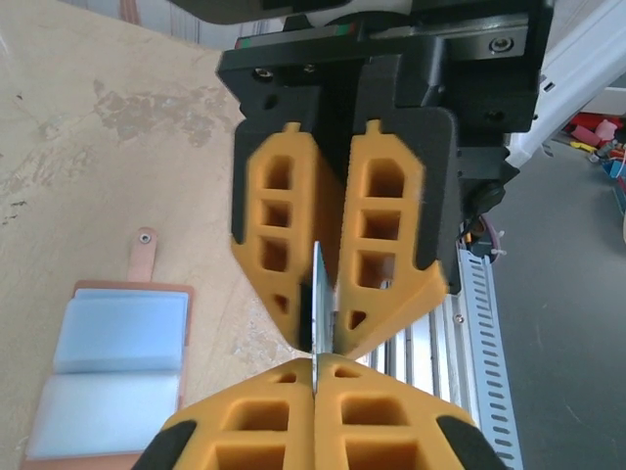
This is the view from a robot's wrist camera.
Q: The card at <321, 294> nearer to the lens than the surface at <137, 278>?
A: yes
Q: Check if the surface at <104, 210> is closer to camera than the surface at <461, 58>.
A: no
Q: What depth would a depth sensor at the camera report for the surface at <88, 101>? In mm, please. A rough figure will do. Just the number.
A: 477
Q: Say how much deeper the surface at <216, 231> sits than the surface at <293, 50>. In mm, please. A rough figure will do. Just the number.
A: 304
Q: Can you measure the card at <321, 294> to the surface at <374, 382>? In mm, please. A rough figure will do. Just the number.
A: 34
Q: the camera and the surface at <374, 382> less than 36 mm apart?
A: no
